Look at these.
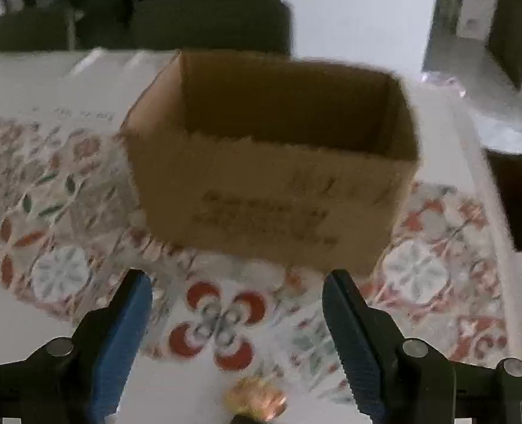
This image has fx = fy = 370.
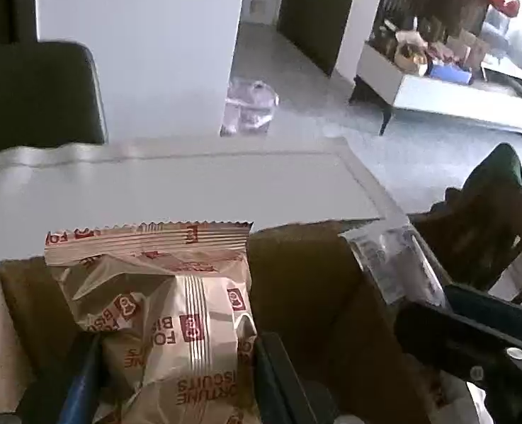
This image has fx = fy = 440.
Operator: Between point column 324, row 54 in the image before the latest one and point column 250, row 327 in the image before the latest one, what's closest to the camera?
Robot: Point column 250, row 327 in the image before the latest one
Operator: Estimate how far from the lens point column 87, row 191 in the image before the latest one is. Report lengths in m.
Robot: 0.427m
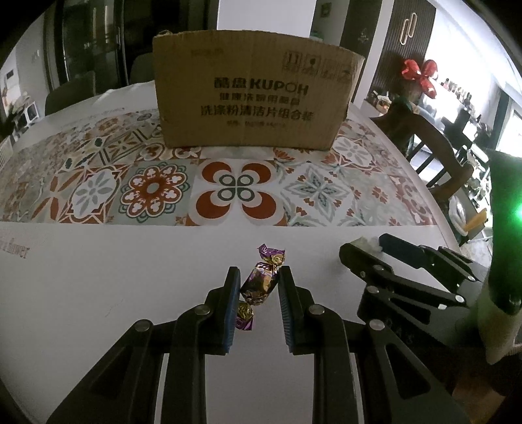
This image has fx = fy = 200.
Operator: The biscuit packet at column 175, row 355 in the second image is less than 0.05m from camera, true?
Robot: No
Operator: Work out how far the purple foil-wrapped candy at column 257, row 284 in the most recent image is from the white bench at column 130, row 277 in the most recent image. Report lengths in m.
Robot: 0.105m
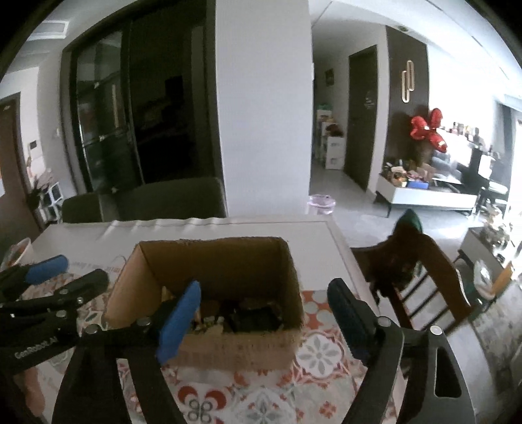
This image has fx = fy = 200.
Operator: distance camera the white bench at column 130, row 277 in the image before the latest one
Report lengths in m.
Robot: 0.133m
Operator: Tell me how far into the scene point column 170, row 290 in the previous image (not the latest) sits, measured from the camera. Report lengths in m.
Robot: 0.133m
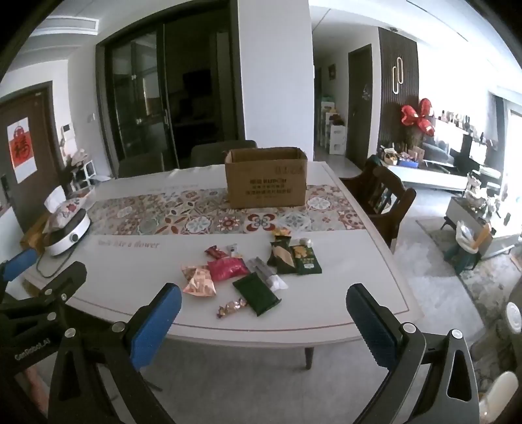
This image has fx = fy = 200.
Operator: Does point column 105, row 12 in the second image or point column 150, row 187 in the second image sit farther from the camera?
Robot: Point column 105, row 12 in the second image
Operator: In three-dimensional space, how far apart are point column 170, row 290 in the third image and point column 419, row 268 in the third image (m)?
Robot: 0.245m
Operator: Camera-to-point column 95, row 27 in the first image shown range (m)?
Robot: 1.595m
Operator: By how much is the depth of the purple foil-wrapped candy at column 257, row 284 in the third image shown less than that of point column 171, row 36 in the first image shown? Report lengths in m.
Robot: 0.592m
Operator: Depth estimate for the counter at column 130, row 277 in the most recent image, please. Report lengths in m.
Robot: 0.387m
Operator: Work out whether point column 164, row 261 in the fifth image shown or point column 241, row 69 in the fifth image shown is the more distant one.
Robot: Point column 241, row 69 in the fifth image shown
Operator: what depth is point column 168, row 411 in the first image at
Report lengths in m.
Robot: 0.261m
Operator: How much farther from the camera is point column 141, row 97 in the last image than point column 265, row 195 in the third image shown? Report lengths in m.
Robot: 1.217m
